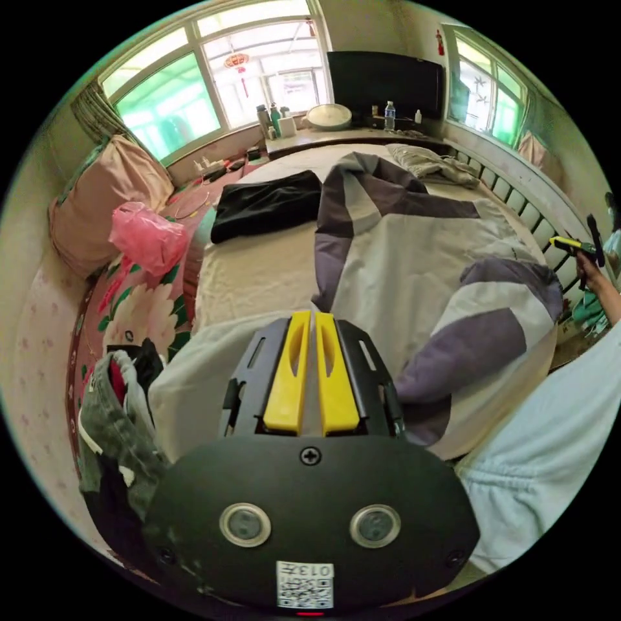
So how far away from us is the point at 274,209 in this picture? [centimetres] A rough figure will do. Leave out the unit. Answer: 40
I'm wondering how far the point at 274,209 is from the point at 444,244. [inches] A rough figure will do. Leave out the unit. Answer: 16
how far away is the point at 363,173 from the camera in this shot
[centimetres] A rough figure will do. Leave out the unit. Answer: 40
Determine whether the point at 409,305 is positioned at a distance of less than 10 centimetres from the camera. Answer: no
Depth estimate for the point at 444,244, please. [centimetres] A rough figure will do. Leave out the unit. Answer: 33
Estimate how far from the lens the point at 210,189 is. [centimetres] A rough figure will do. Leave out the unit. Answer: 85
